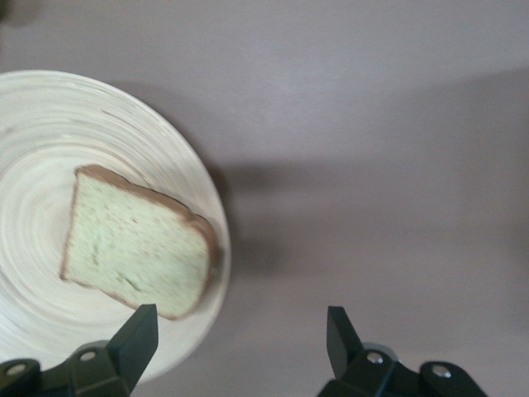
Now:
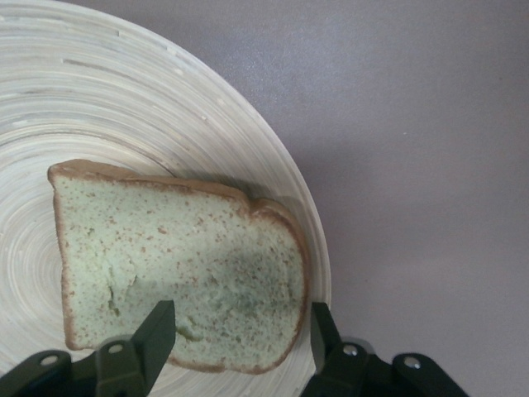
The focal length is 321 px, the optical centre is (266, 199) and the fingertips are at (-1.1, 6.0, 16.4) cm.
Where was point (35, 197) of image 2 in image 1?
[62, 179]
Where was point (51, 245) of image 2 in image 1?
[65, 212]
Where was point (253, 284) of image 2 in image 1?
[180, 264]
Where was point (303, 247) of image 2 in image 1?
[213, 249]
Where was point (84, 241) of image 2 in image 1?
[86, 214]
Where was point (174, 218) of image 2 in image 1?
[142, 215]
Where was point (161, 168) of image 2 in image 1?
[143, 181]
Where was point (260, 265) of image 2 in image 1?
[185, 254]
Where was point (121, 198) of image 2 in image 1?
[114, 196]
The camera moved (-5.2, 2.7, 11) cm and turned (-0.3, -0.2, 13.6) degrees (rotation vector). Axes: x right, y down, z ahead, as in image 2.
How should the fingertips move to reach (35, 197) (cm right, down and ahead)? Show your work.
Same point in image 1: (62, 179)
Lens distortion: small
Corrected for the turn = (62, 179) rotated by (0.3, 0.2, -13.6) degrees = (64, 226)
Shift in x = 64 - 35 = 29 px
Pixels from centre = 64 - 266 = -202 px
Depth = (focal length * move right - pixels from centre * move ahead) / shift = (321 * (-5.2) - (-202) * 11) / 29 = (-1669.2 - (-2222)) / 29 = 552.8 / 29 = 19.1 cm
Right of the camera ≈ -14.0 cm
Down from the camera ≈ -0.2 cm
From the fingertips = (right, down, depth) - fingertips = (-14.0, -0.2, 19.1) - (-1.1, 6.0, 16.4) = (-12.9, -6.2, 2.7) cm
Is that point where the fingertips would close? no
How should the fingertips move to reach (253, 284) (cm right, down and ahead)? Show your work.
Same point in image 1: (180, 264)
Lens distortion: small
Corrected for the turn = (180, 264) rotated by (0.3, 0.2, -13.6) degrees = (199, 280)
Shift in x = 199 - 253 = -54 px
Pixels from centre = 199 - 266 = -67 px
Depth = (focal length * move right - pixels from centre * move ahead) / shift = (321 * (-5.2) - (-67) * 11) / (-54) = (-1669.2 - (-737)) / (-54) = -932.2 / (-54) = 17.3 cm
Right of the camera = (x - centre x) * depth / focal length = (253 - 266) * 17.3 / 321 = -0.7 cm
Down from the camera = (y - centre y) * depth / focal length = (284 - 199) * 17.3 / 321 = 4.6 cm
From the fingertips = (right, down, depth) - fingertips = (-0.7, 4.6, 17.3) - (-1.1, 6.0, 16.4) = (0.4, -1.4, 0.9) cm
Is that point where the fingertips would close? maybe
